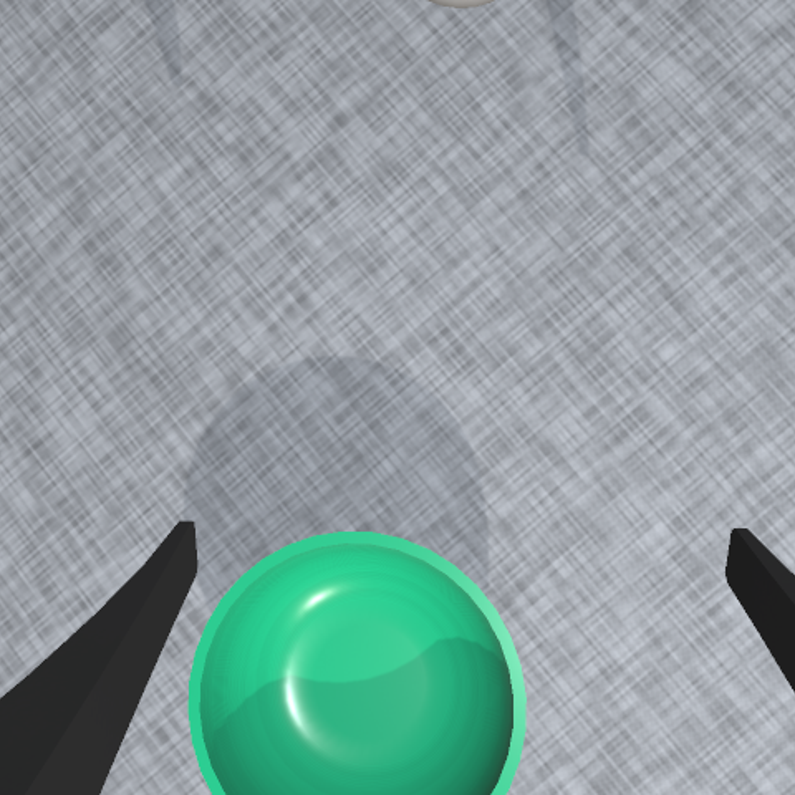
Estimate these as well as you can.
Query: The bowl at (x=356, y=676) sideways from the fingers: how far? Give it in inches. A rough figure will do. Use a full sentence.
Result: To be in line with the bowl at (x=356, y=676), the fingertips should slide 1 in left.
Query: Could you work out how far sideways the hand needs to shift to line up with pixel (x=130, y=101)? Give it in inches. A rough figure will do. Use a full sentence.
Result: The left-right offset of pixel (x=130, y=101) with respect to the end effector is 4 in left.
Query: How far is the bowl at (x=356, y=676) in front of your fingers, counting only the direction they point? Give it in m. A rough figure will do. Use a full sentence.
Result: The axial distance from the jaws to the bowl at (x=356, y=676) is 0.04 m.
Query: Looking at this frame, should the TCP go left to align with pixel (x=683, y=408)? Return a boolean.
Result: false
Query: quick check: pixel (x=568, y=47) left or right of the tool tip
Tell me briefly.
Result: Relative to the gripper, pixel (x=568, y=47) is on the right.
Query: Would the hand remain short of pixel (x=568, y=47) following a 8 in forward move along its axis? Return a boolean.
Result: false
